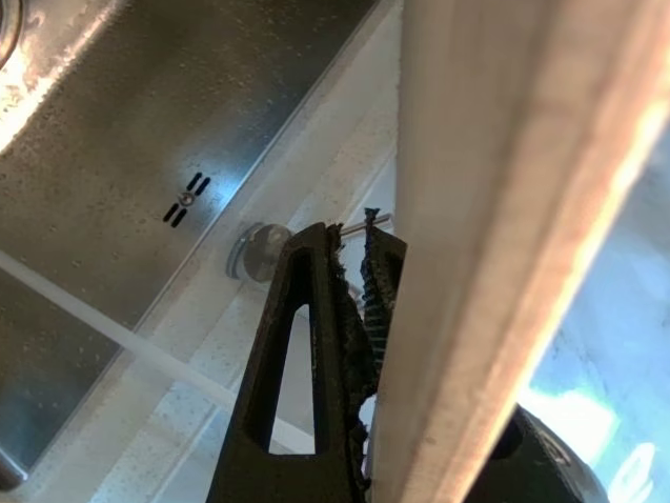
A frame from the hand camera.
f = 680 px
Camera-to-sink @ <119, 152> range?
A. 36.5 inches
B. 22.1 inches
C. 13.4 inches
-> B. 22.1 inches
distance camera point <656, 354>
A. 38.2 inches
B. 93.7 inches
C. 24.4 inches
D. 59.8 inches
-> C. 24.4 inches
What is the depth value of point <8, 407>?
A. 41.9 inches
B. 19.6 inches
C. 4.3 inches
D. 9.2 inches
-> B. 19.6 inches
